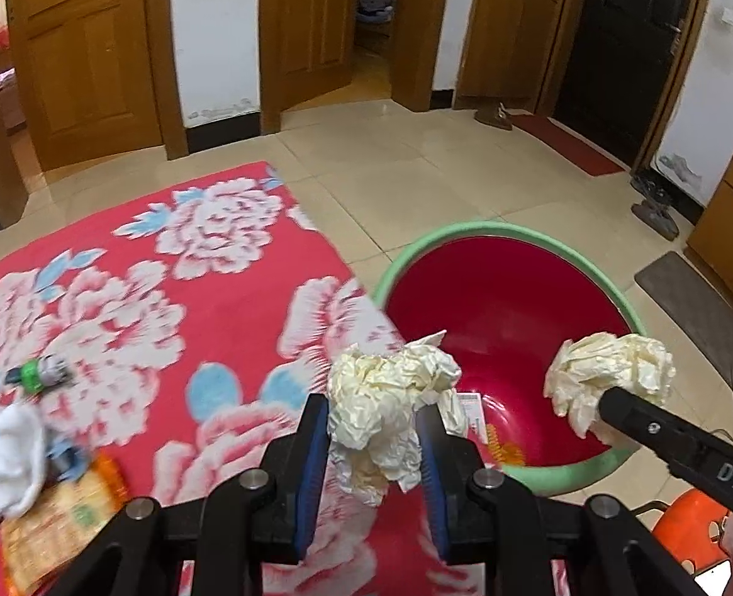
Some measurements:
Pixel (542, 310) lies at roughly 15.0in from the camera.
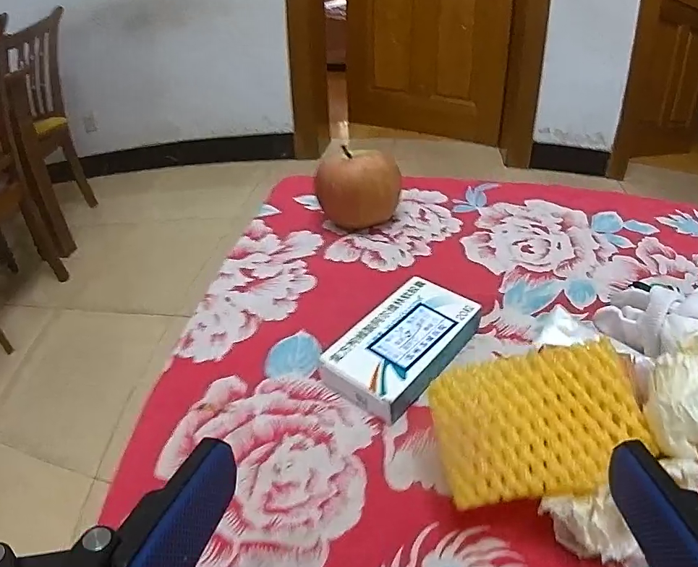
Pixel (668, 553) lies at roughly 2.3in from the camera.
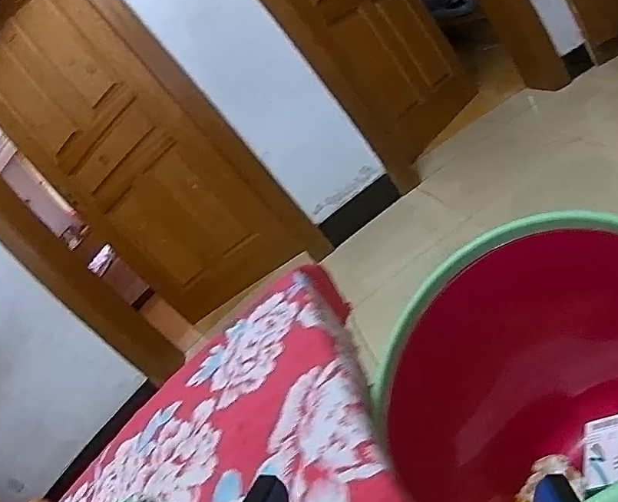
Pixel (139, 104) lies at roughly 73.4in from the camera.
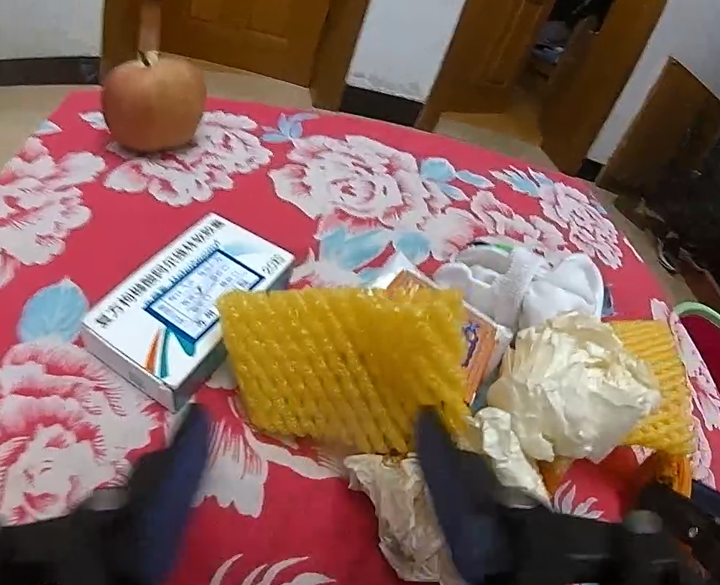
Pixel (3, 102) lies at roughly 45.7in from the camera.
